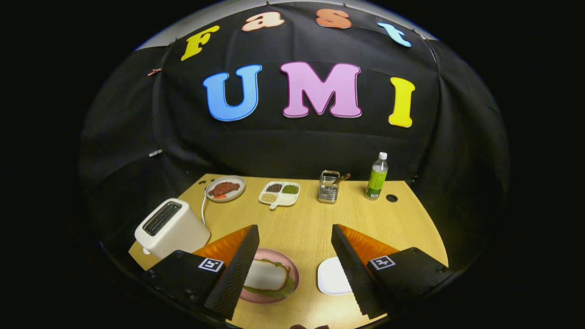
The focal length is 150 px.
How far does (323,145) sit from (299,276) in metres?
0.603

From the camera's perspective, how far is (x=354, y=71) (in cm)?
47.3

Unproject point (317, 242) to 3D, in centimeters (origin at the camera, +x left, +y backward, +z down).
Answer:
(-6.1, -39.2, 24.5)

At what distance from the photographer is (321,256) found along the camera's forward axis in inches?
13.53

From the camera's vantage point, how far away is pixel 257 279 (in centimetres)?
25.8

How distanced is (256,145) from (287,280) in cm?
66.6

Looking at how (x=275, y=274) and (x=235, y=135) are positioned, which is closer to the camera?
(x=275, y=274)

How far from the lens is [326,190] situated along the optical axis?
1.861 feet

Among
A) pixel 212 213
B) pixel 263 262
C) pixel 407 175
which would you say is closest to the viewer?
pixel 263 262

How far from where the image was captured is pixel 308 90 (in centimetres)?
55.2

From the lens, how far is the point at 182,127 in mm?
702

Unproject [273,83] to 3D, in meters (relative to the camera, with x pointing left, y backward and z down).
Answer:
(0.102, -0.549, -0.435)

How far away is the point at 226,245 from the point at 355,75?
0.723m

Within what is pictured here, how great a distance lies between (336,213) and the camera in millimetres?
504

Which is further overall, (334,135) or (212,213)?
(334,135)

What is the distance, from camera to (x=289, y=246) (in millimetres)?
388

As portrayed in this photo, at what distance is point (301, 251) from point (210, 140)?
2.552 ft

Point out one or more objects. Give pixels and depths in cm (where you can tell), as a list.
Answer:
- greens [284,290]
- table [301,219]: 49.3 cm
- pink plate [292,269]: 29.4 cm
- metal holder [329,186]: 56.1 cm
- green bottle [377,176]: 49.3 cm
